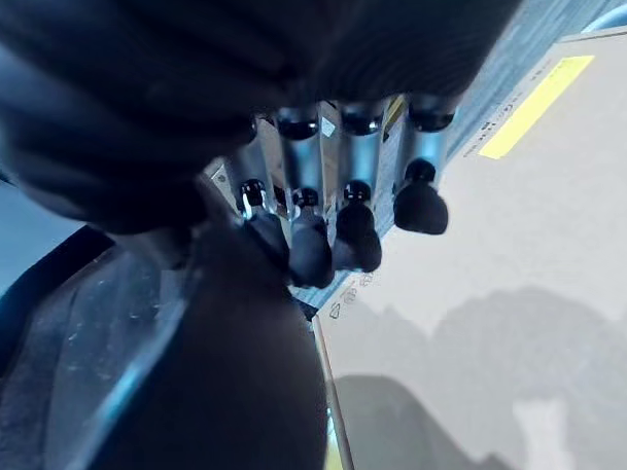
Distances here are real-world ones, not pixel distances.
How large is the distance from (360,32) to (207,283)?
0.220 ft

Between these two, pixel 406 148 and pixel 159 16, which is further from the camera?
pixel 406 148

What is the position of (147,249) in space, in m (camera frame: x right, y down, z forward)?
(-0.040, 0.004, 0.076)

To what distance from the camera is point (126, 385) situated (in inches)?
2.58

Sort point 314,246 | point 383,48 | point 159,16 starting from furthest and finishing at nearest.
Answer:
point 314,246 → point 383,48 → point 159,16

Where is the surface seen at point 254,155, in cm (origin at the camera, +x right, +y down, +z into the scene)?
(-2.4, -3.2, 13.3)

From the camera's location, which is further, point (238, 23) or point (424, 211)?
point (424, 211)

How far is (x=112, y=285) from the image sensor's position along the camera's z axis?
0.388ft

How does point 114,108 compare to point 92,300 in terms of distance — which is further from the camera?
point 92,300

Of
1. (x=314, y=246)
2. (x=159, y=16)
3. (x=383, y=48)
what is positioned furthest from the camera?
(x=314, y=246)

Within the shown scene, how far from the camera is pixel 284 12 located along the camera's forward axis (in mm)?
58

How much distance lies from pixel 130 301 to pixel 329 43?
10.1cm

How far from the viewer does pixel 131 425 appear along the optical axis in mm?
61

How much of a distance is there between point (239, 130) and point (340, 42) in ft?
0.085

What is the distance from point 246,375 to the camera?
3.25 inches

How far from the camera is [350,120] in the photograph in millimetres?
113

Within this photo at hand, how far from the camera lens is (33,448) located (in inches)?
3.81

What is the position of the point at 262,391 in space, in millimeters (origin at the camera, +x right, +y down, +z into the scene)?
(-14, 42, 83)

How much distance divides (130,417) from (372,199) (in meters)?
0.106

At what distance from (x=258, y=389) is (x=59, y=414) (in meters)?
0.073

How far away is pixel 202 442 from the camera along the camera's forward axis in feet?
0.226

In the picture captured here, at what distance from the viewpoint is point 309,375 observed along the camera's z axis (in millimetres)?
99
